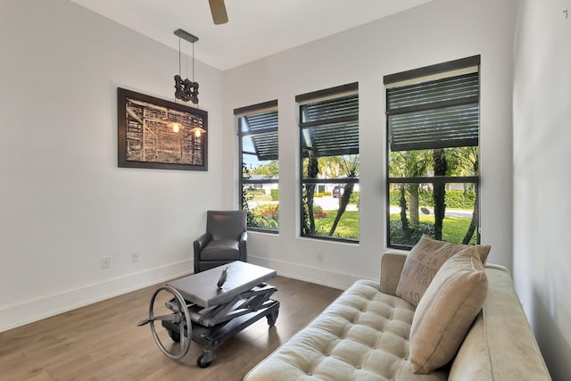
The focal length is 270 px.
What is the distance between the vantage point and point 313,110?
3715mm

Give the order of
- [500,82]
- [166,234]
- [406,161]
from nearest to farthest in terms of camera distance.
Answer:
[500,82] < [406,161] < [166,234]

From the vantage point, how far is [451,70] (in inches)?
108

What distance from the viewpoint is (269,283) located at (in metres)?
3.60

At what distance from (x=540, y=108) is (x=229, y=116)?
384 centimetres

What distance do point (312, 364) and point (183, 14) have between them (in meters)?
3.52

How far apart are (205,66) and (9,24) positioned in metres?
2.19

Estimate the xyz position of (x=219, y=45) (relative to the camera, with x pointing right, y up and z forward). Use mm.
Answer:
(-878, 1947, 3676)

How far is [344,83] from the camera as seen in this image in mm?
3350

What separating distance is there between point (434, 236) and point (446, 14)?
2260mm

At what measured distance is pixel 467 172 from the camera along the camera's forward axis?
274 cm

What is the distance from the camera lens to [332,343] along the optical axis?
138cm

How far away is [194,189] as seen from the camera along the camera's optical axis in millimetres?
4102

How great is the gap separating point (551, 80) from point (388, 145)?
201 cm

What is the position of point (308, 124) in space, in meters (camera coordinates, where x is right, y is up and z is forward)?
(0.31, 0.89, 3.72)

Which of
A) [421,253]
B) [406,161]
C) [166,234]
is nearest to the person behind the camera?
[421,253]

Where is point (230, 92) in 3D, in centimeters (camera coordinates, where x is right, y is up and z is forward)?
(-88, 158, 441)

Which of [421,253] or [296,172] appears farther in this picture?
[296,172]

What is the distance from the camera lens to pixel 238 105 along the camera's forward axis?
4.32 meters

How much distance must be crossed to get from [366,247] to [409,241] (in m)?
0.48

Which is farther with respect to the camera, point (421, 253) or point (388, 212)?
point (388, 212)

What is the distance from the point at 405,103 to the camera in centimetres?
308

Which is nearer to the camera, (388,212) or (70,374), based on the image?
(70,374)
